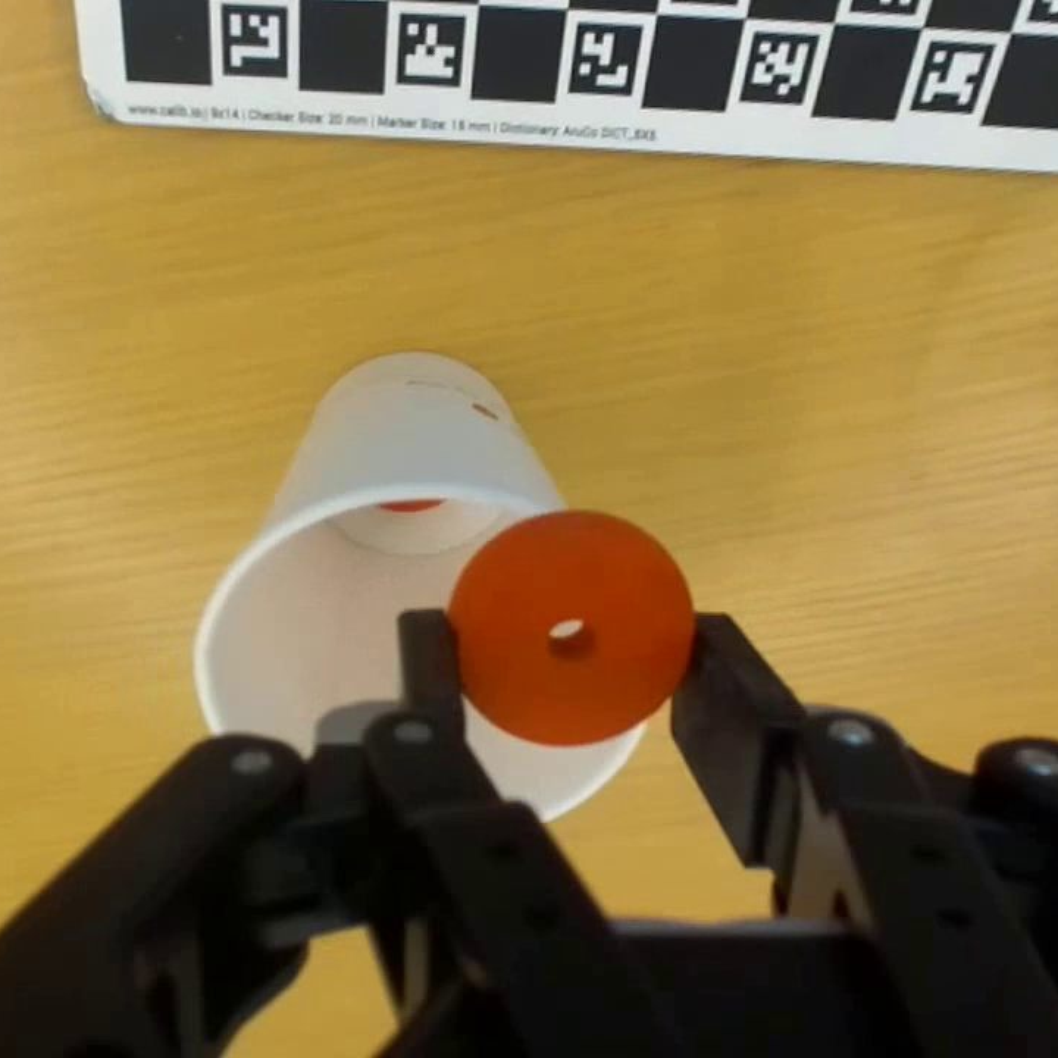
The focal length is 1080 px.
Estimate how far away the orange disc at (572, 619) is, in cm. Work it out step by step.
Physical size: about 3.6 cm
Endpoints: (551, 513), (598, 742)
Apparent size = sqrt((598 - 551)^2 + (742 - 513)^2) = 234 px
Distance = focal length * physical size / apparent size = 1080 * 3.6 / 234 = 16.6 cm
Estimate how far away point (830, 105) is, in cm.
25.1
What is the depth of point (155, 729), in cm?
35.2
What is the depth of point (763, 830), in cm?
13.6
